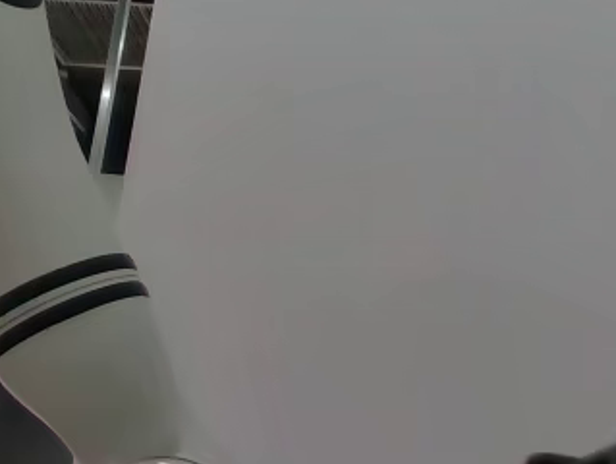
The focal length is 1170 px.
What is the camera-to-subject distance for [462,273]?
0.731 metres

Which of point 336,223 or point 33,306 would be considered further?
point 336,223

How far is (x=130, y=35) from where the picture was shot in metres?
3.395

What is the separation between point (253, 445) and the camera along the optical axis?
2.360 ft

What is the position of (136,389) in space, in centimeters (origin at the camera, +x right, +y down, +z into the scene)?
(-7.0, 6.4, 47.1)

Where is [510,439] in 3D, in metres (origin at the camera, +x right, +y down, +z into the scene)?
(0.123, 0.126, 0.703)

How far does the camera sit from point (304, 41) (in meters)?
0.784

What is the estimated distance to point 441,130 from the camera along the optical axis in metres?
0.756

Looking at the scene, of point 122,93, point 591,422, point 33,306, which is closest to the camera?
point 33,306

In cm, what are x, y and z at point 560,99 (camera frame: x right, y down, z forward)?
(16.1, -8.4, 75.1)

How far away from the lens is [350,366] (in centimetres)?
72.5

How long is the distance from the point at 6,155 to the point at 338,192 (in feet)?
1.053

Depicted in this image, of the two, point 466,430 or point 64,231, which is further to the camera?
point 466,430

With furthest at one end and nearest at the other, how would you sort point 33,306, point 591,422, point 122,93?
1. point 122,93
2. point 591,422
3. point 33,306

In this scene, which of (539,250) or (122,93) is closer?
(539,250)

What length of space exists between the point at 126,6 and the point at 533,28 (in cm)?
262.9

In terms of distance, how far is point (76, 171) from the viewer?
1.602ft

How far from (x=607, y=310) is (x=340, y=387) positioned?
0.558ft

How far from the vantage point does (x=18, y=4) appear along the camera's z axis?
47.4 cm

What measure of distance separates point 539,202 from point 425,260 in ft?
0.262

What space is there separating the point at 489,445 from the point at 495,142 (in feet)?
0.631

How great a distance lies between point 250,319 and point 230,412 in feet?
0.197

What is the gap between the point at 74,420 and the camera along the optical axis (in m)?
0.469
